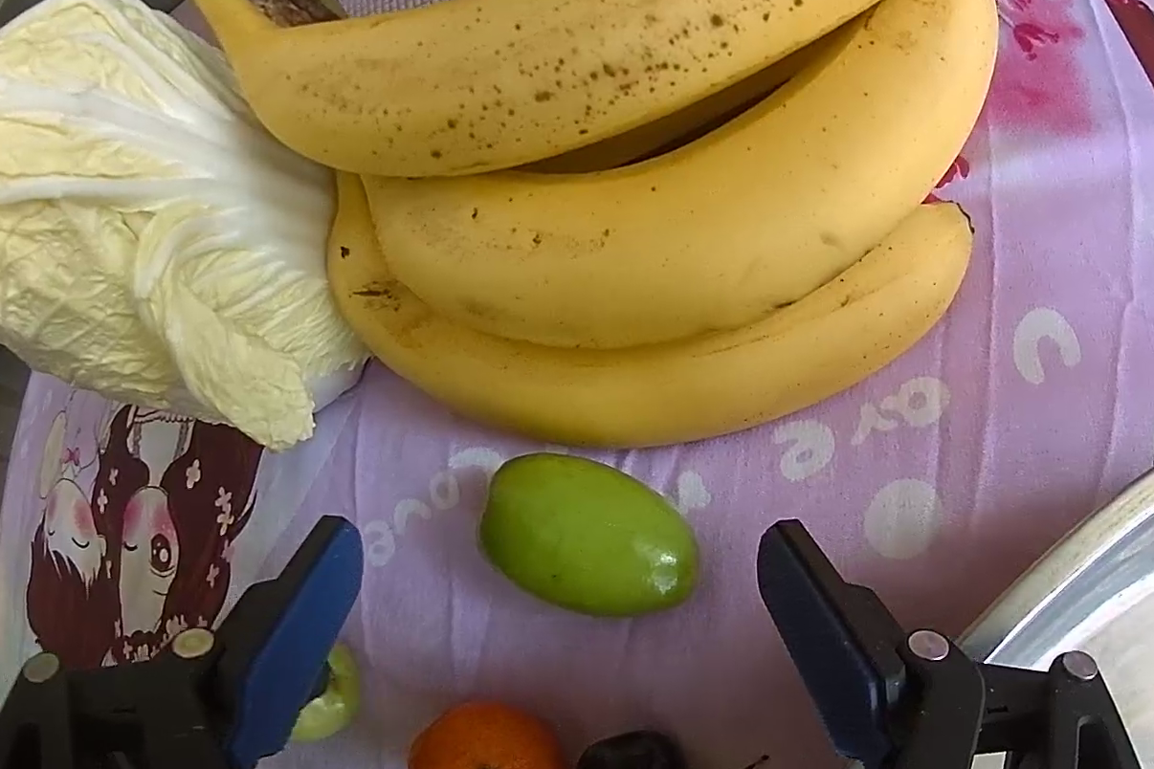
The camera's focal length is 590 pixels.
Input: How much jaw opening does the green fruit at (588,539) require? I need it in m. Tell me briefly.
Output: Somewhere near 0.035 meters.
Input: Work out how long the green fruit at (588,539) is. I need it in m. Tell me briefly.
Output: close to 0.051 meters
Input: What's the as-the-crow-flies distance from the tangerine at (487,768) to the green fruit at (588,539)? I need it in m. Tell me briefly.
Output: 0.062 meters or so.
